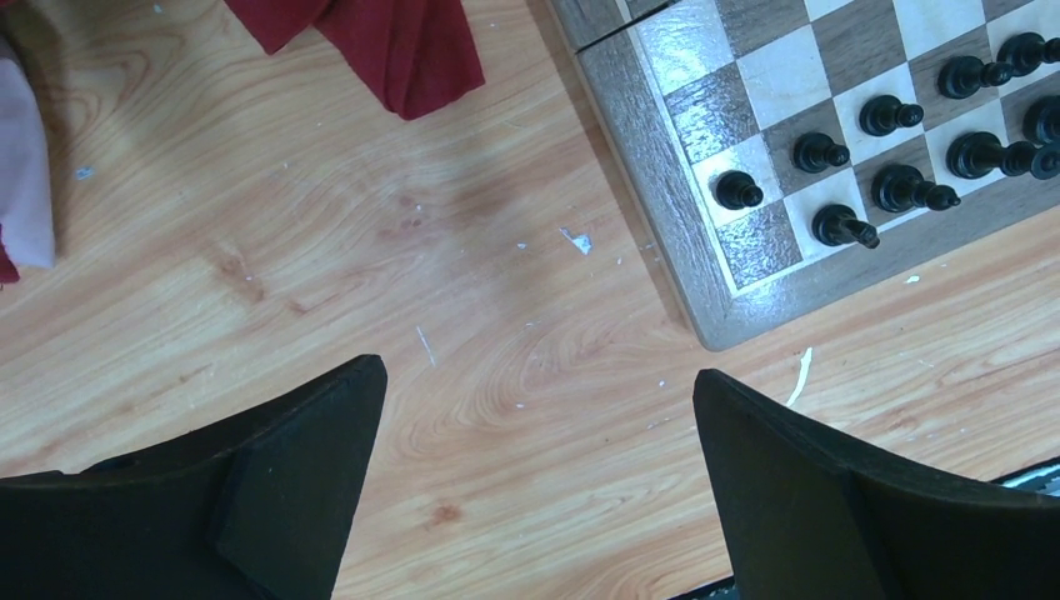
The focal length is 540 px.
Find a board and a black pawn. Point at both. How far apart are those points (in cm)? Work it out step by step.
Board: at (719, 75), depth ~ 21.0 cm
Black pawn: at (889, 115), depth ~ 20.6 cm
Difference across the image ~ 6.7 cm
Depth difference = 21.0 - 20.6 = 0.4 cm
Total distance = sqrt(difference across the image**2 + depth difference**2) = sqrt(6.7**2 + 0.4**2) = 6.7 cm
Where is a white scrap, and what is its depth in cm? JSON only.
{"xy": [808, 355], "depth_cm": 27.8}
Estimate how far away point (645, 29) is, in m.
0.204
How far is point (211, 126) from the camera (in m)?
0.241
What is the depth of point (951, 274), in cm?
26.4
